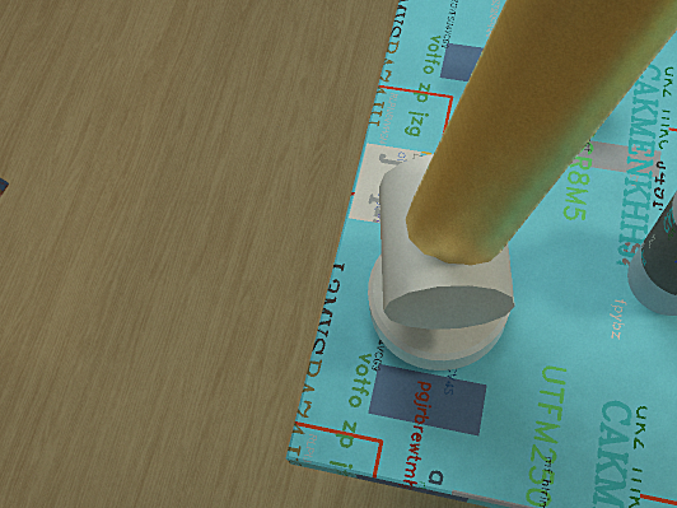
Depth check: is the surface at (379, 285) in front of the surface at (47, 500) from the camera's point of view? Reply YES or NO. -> YES
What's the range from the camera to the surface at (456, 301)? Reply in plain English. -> 0.481 metres.
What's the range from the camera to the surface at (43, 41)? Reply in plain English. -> 1.576 metres from the camera.
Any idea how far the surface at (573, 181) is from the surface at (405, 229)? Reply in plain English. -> Close to 0.230 metres.
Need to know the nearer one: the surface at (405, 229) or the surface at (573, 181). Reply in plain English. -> The surface at (405, 229), by the look of it.
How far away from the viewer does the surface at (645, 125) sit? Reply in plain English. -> Approximately 0.664 metres.
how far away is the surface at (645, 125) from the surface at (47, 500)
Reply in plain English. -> About 1.016 metres, straight-line.
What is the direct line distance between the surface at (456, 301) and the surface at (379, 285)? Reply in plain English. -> About 0.116 metres.
